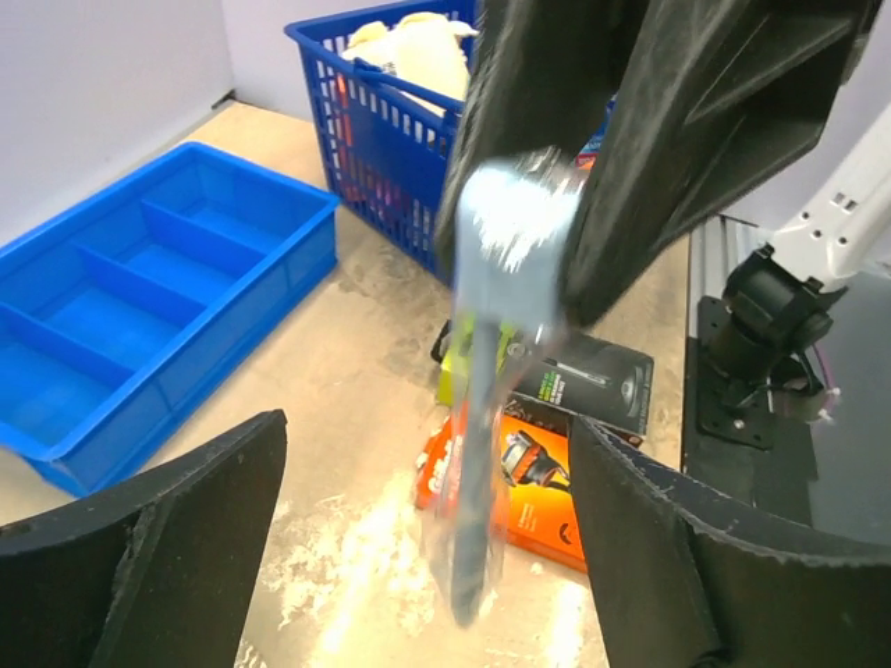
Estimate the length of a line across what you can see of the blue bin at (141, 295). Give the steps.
True size ≈ 20.8 cm
Edges: (60, 216), (226, 376)
Size in the image = √((226 - 60)² + (376 - 216)²) = 231 px
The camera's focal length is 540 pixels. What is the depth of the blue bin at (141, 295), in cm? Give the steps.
Depth = focal length × true size / size in the image = 540 × 20.8 / 231 = 48.6 cm
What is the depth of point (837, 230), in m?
0.429
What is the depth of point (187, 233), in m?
0.560
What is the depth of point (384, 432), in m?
0.480
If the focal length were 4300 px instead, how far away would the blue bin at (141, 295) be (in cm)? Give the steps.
Depth = focal length × true size / size in the image = 4300 × 20.8 / 231 = 387.2 cm
